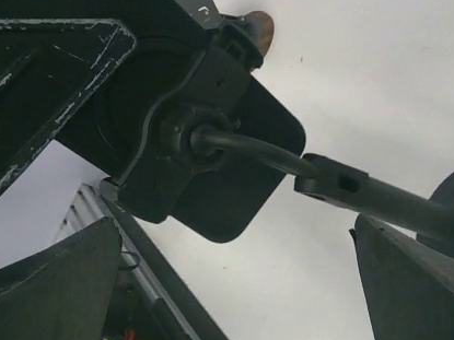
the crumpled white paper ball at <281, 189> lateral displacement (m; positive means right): Not in this picture
